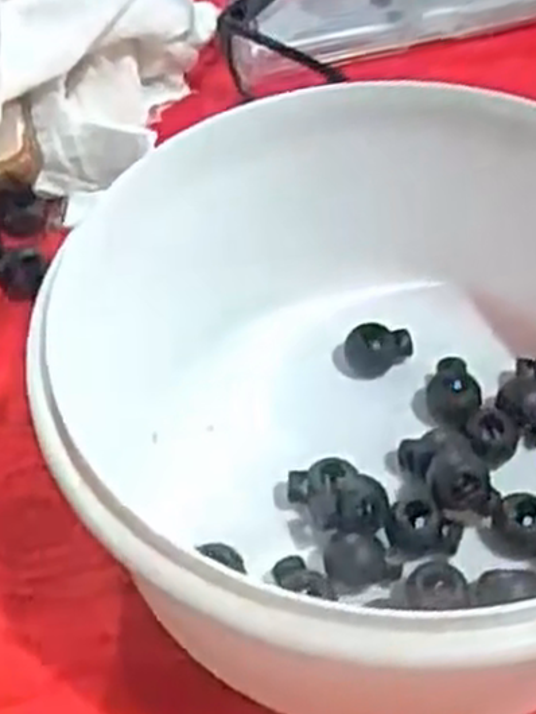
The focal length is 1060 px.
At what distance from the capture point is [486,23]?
43.5 cm

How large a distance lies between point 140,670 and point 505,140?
6.72 inches

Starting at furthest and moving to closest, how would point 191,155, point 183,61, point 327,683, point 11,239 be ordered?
point 183,61 > point 11,239 > point 191,155 > point 327,683

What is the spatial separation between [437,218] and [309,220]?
0.04 meters

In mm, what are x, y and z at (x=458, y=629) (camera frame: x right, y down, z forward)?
(34, 48, 190)

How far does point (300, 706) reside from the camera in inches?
9.64

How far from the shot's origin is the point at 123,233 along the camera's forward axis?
0.28 m

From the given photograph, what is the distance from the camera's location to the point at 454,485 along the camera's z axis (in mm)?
276

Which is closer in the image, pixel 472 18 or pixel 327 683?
pixel 327 683

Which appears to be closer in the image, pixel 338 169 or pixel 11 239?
pixel 338 169

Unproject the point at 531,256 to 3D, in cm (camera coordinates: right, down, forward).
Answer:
(8.0, -3.1, 31.8)

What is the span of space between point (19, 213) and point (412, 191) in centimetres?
14.0

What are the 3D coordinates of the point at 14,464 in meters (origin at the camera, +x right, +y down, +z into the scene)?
(-0.073, 0.030, 0.307)

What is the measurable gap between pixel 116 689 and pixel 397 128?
0.548 feet

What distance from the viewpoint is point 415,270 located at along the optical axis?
0.33m

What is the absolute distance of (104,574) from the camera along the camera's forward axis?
28.3cm

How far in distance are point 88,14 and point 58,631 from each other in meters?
0.22

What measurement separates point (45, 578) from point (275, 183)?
0.13m

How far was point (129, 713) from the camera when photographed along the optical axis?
26.0cm

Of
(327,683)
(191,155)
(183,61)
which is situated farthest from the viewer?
(183,61)

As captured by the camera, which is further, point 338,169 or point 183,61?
point 183,61

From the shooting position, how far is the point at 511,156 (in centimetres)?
29.6

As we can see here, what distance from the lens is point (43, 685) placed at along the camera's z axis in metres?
0.26
